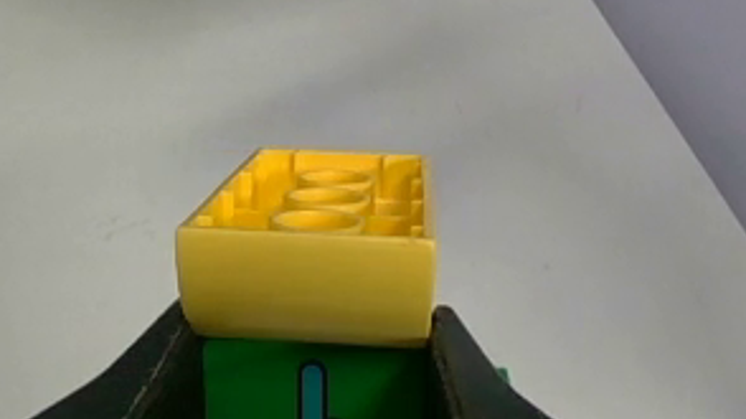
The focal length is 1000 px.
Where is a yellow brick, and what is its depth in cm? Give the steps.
Position in the image: (305, 247)
Opposite edges: (178, 238), (434, 253)
Span in pixels = sqrt((434 - 178)**2 + (253 - 238)**2) = 256 px
Physical span ~ 3.1 cm
Depth = focal length * physical span / span in pixels = 1000 * 3.1 / 256 = 12.1 cm
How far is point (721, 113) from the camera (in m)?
0.888
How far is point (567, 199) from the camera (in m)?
0.717
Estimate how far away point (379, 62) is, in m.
0.654
